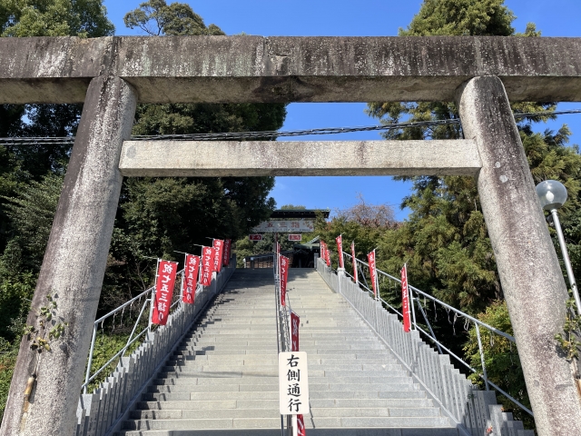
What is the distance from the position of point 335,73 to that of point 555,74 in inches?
82.0

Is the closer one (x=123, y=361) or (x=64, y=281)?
(x=64, y=281)

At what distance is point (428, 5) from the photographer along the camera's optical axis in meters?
12.9

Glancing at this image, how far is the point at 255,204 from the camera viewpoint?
1920cm

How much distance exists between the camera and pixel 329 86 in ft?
12.4

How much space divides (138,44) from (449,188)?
372 inches

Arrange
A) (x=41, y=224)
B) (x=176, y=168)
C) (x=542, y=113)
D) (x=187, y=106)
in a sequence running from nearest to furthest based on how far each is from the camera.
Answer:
(x=176, y=168), (x=542, y=113), (x=41, y=224), (x=187, y=106)

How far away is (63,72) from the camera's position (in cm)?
359

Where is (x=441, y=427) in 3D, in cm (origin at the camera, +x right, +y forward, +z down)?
(190, 473, 263)

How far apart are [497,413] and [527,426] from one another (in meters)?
2.28

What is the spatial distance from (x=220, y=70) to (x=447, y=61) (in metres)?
2.19

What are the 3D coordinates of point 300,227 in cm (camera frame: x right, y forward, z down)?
(82, 2962, 75)

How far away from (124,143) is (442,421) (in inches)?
196

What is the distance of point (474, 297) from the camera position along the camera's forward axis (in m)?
9.52

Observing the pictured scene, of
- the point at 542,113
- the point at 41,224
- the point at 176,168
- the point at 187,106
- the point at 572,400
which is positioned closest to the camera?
the point at 572,400

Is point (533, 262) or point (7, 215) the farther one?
point (7, 215)

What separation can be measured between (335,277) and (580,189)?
730 cm

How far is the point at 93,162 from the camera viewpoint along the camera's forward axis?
3.26 meters

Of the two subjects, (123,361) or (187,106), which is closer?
(123,361)

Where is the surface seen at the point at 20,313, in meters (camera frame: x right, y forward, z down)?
(-7.91, 11.03, 2.80)

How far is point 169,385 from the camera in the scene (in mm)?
5863

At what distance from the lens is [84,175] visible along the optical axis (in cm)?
321

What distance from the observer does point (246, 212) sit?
18250mm
